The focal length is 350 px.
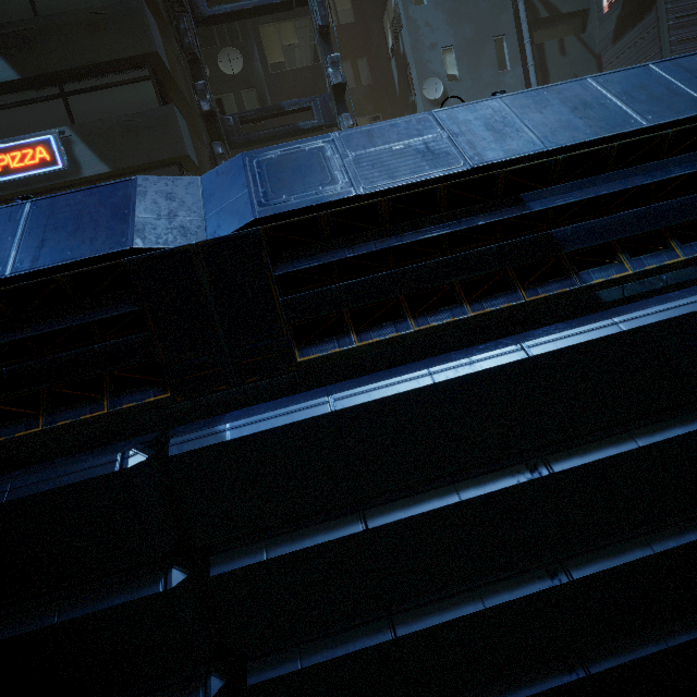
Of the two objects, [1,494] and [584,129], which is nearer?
[1,494]

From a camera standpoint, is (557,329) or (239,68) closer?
(557,329)

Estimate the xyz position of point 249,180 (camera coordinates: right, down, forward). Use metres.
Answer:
(-0.85, -1.45, 2.99)

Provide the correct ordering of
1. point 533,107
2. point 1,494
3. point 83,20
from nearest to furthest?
point 1,494 → point 533,107 → point 83,20

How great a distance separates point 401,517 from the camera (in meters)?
2.61

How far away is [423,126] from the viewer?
3203mm

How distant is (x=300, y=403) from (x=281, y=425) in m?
0.20

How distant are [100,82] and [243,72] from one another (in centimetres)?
515

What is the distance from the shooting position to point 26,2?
10.4 m

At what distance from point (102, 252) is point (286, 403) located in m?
1.84

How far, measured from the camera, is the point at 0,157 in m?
10.3

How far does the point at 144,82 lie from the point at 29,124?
3713 millimetres

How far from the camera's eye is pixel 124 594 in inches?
98.5

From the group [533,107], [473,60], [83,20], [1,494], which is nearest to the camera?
[1,494]

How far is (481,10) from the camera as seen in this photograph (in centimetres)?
1412

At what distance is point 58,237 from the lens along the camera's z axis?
2.80 meters

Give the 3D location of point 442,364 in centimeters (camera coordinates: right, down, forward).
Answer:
(71, 12, 261)

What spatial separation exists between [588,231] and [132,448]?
3992 mm

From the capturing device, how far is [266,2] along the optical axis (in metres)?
11.6

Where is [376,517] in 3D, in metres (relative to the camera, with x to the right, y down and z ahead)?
(0.21, 1.28, 2.63)

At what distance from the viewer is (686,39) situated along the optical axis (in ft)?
44.9

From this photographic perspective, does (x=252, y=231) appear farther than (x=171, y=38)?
No

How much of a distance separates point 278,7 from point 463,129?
13406 mm
